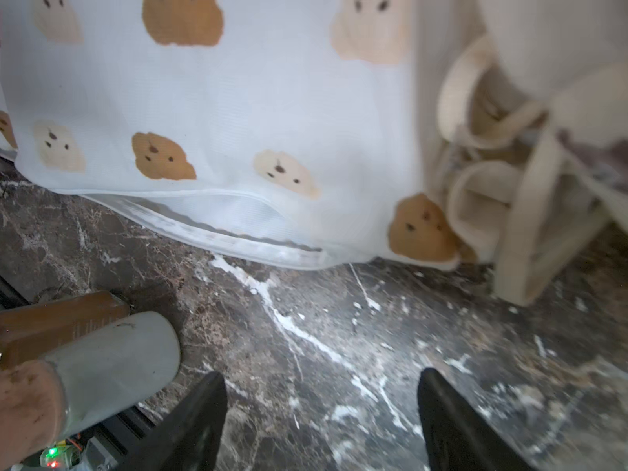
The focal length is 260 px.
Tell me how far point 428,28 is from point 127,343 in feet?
0.843

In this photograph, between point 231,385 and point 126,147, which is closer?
point 126,147

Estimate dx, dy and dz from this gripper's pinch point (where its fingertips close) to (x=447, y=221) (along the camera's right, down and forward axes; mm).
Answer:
(56, -56, 20)

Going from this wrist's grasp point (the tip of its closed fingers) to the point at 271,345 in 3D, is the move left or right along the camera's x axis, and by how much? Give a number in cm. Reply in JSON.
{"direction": "left", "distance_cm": 3.5}

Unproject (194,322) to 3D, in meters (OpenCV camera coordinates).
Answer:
(-0.101, 0.069, 0.227)

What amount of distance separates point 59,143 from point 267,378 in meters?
0.209

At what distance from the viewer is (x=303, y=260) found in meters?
0.174

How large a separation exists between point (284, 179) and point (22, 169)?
21.3cm

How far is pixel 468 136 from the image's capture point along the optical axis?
0.333 feet

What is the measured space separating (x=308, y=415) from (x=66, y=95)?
246mm

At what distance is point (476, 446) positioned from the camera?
60mm

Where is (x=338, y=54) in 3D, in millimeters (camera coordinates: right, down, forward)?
(10, -68, 107)

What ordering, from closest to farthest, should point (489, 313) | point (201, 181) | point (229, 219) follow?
point (489, 313)
point (201, 181)
point (229, 219)

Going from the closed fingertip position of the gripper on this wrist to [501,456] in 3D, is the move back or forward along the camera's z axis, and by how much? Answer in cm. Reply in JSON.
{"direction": "back", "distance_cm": 3.8}

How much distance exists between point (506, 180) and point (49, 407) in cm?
26.9

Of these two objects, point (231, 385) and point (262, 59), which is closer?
point (262, 59)

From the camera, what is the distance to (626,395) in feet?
0.413

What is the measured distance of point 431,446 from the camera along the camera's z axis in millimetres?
85

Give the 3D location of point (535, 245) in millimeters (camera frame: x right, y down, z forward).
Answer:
(94, 4, 109)

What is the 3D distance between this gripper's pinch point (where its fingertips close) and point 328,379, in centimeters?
9.8

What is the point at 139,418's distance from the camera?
0.837ft

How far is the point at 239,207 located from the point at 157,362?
0.136 m

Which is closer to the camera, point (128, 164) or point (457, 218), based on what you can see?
point (457, 218)

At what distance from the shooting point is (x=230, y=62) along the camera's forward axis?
4.61 inches

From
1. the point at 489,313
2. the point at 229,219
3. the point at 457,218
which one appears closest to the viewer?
the point at 457,218

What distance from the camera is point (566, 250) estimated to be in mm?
124

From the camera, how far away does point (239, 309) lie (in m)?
0.209
